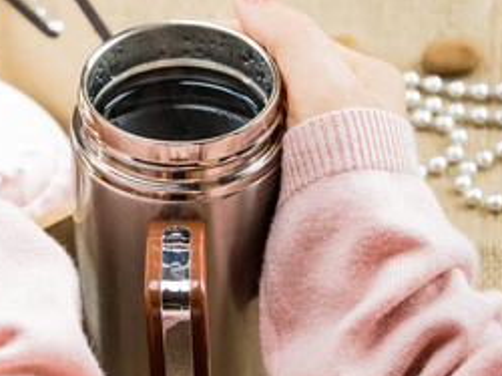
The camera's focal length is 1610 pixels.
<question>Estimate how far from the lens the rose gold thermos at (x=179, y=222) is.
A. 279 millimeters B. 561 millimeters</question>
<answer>B. 561 millimeters</answer>
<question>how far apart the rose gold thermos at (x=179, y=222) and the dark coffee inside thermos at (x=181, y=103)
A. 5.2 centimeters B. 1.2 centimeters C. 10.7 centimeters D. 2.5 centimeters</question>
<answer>A. 5.2 centimeters</answer>
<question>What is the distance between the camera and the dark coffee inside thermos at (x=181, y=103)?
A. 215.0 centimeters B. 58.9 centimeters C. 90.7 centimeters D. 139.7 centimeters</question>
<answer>B. 58.9 centimeters</answer>
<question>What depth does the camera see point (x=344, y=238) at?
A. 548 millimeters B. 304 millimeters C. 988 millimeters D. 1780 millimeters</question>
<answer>A. 548 millimeters</answer>
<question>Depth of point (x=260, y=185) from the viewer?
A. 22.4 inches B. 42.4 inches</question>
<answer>A. 22.4 inches</answer>
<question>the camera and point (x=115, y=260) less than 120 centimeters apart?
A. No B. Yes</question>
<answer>B. Yes</answer>
